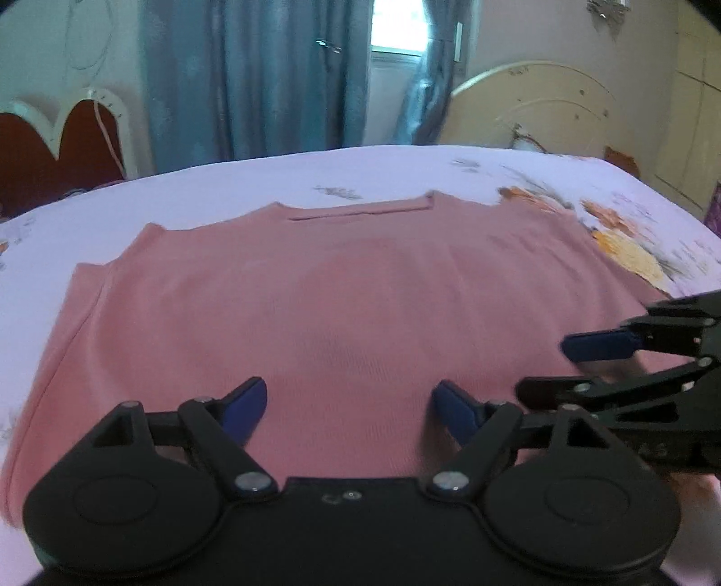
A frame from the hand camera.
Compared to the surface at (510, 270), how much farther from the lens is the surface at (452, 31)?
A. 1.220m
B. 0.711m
B. 0.711m

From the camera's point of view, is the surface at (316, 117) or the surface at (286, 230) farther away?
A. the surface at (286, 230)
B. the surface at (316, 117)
B. the surface at (316, 117)

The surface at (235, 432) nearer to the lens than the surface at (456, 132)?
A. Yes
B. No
A. Yes

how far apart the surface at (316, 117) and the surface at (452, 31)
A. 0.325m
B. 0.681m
B. 0.681m

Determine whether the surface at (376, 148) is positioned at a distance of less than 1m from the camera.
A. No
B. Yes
B. Yes

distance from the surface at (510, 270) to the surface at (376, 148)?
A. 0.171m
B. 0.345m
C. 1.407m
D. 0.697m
B. 0.345m

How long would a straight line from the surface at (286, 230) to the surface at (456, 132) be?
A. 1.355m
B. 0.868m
A. 1.355m

